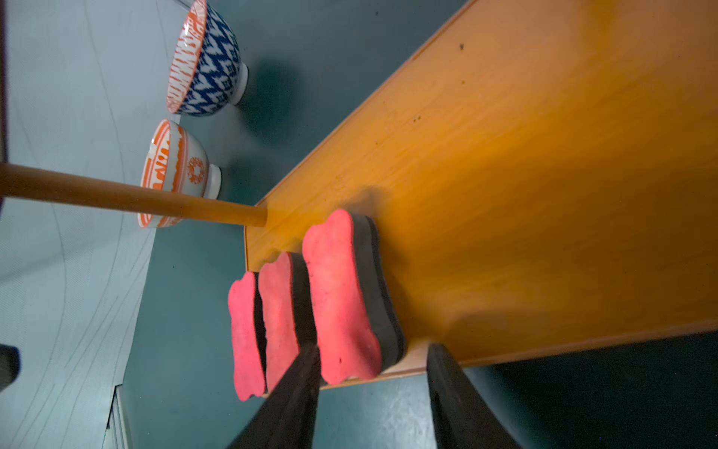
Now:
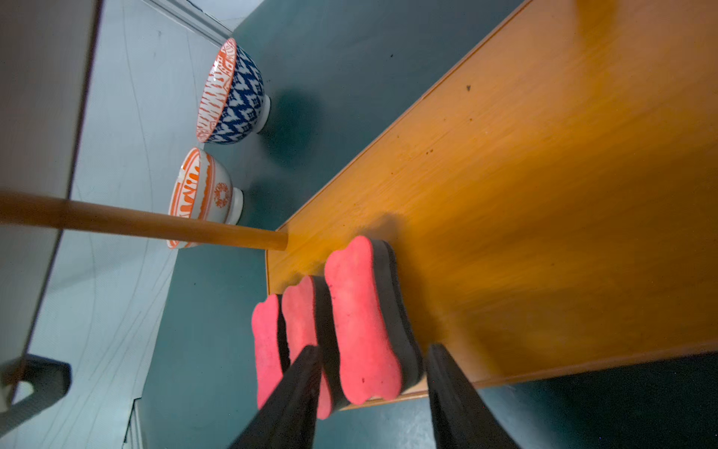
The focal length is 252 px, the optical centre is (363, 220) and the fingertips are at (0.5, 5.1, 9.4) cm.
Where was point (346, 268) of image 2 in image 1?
[324, 244]
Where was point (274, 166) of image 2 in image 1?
[253, 141]
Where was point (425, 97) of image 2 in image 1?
[414, 58]
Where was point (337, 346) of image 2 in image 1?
[315, 325]
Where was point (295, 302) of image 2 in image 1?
[272, 280]
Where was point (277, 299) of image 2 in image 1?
[254, 277]
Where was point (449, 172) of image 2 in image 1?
[437, 137]
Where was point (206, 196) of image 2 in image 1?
[179, 171]
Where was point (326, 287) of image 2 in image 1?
[304, 264]
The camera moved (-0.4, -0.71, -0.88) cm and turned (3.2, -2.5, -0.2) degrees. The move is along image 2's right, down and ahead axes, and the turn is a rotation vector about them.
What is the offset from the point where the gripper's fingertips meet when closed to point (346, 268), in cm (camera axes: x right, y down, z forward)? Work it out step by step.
Match in image 1: (324, 244)
Lens distortion: small, but non-square pixels can throw off triangulation
Depth: about 13.4 cm
Right of the camera: about -0.9 cm
Down from the camera: about 2.4 cm
From the fingertips = (right, down, depth) - fingertips = (-0.9, 2.4, 13.4) - (0.5, 5.1, 9.4) = (-1.4, -2.7, 4.0) cm
Would closing now pinch that exact spot? no
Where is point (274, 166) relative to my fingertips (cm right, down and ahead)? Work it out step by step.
Match in image 1: (253, 141)
Lens distortion: small, but non-square pixels can throw off triangulation
Depth: about 28.4 cm
Right of the camera: about -10.0 cm
Down from the camera: about -5.7 cm
From the fingertips = (right, down, depth) - fingertips = (-10.0, -5.7, 28.4) - (0.5, 5.1, 9.4) = (-10.5, -10.8, 19.0) cm
Would closing now pinch that exact spot? no
